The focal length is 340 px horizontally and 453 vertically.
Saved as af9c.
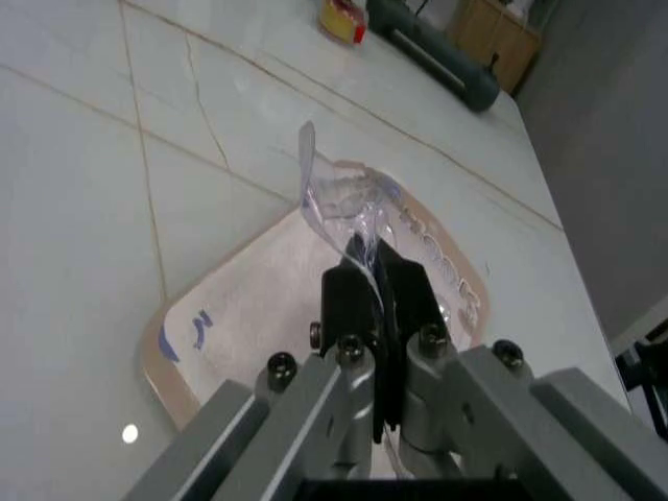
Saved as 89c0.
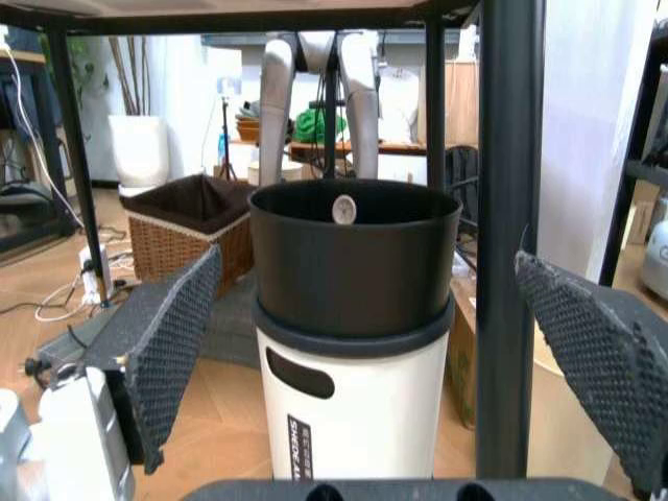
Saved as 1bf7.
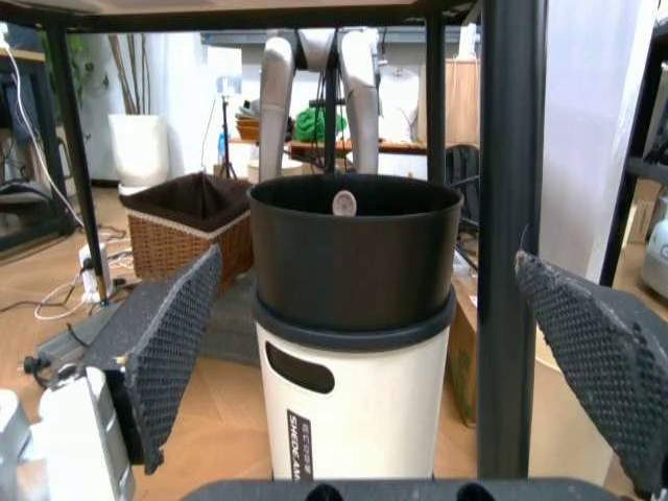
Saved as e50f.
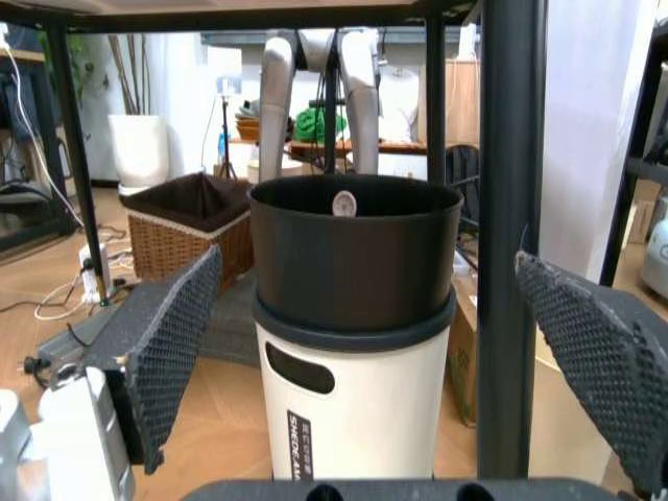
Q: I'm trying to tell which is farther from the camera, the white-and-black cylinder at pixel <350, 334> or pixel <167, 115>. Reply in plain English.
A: That's pixel <167, 115>.
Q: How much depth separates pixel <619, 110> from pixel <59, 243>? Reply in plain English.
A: Looks like 127.5 cm.
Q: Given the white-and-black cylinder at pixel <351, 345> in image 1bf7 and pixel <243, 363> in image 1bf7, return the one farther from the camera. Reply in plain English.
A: Pixel <243, 363> in image 1bf7, by depth.
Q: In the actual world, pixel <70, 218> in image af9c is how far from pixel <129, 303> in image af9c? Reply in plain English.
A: Close to 4.1 cm.
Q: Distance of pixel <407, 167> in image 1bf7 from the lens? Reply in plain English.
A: Approximately 227.2 cm.
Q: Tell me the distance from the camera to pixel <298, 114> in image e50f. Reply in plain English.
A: Roughly 238.3 cm from the viewpoint.
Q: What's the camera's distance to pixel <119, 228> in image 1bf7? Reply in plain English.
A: Around 212.7 cm.
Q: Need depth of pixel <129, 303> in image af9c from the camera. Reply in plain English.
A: Roughly 13.0 cm from the viewpoint.
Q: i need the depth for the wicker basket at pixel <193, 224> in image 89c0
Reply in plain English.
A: Roughly 103.8 cm from the viewpoint.
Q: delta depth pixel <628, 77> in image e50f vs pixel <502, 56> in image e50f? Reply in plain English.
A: 36.7 cm behind.
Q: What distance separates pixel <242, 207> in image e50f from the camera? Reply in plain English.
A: It's about 117.1 cm away.
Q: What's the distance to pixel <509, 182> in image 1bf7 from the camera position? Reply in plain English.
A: About 25.2 cm.
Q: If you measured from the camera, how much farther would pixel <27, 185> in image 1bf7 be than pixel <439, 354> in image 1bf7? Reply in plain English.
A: 161.8 cm behind.
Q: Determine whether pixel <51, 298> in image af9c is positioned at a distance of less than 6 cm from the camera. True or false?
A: false
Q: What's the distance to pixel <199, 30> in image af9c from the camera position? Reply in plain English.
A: 27.8 cm, roughly.
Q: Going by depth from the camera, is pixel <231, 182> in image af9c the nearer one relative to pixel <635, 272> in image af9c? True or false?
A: true
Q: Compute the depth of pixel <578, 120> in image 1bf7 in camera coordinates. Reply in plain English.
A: Depth: 73.9 cm.
